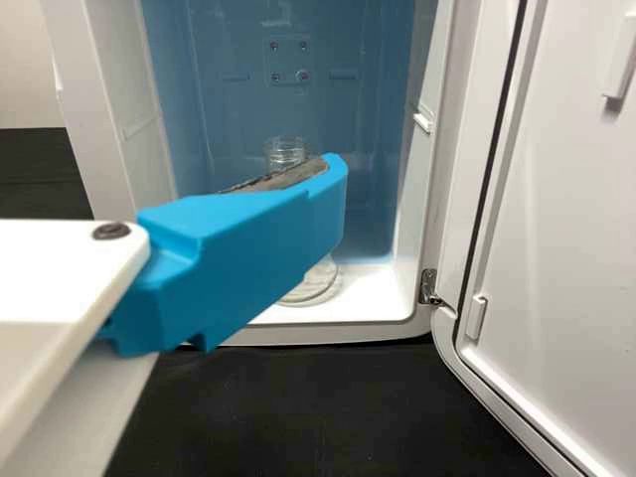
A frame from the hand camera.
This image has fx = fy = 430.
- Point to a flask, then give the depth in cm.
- <286, 153>, 31.6 cm
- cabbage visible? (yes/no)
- no
